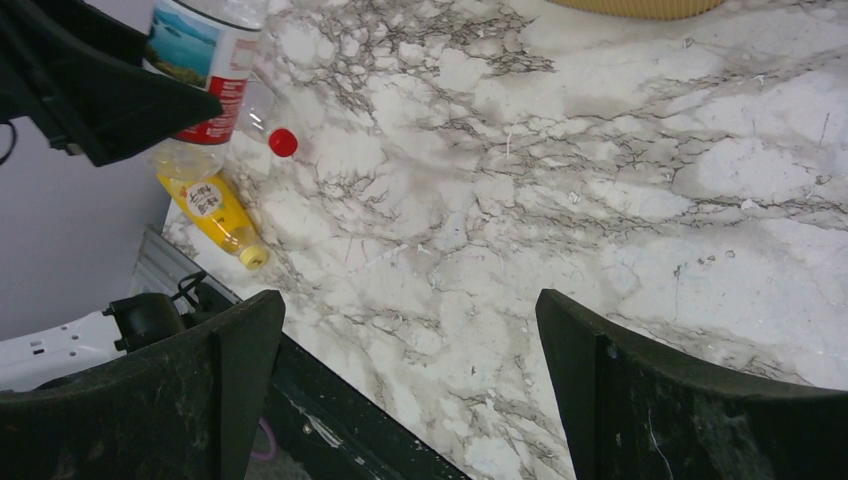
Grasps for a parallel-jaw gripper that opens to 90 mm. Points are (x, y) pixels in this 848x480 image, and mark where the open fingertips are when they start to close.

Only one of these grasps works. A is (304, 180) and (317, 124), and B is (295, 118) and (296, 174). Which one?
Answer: B

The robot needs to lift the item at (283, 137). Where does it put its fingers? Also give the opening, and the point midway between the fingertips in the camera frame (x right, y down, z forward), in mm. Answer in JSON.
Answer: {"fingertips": [[289, 167], [301, 126]], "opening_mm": 53, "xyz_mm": [-164, -119, 538]}

